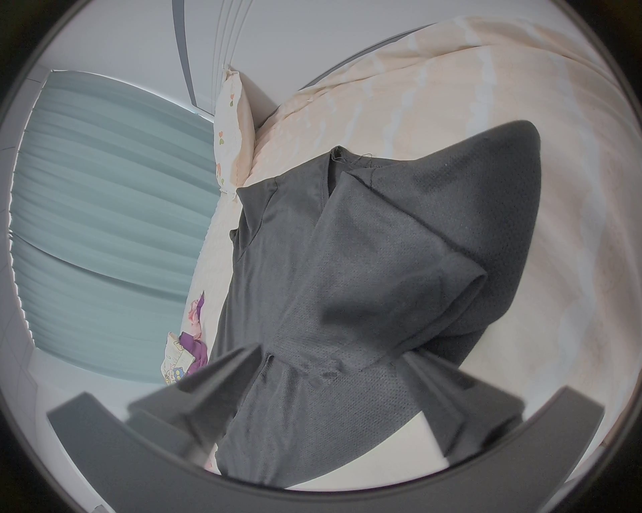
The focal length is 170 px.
Of pixel <196, 218> and pixel <204, 342>, the one farther from the camera is pixel <196, 218>.
Of pixel <165, 222> and pixel <463, 277>, the shallower in depth is pixel <463, 277>.
In the real scene, pixel <463, 277> and pixel <204, 342> are separated by 0.574 metres, point to point.
As far as I can tell, pixel <227, 296> is 0.291 metres from the camera.
From where the picture was taken, pixel <201, 321> is about 0.487 metres away.
The camera is separated from pixel <415, 325> by 0.077 metres.
Pixel <415, 325> lies at a distance from pixel <201, 321> of about 0.628 metres.
Straight-line distance, pixel <227, 296> to pixel <165, 222>: 1.440 metres.
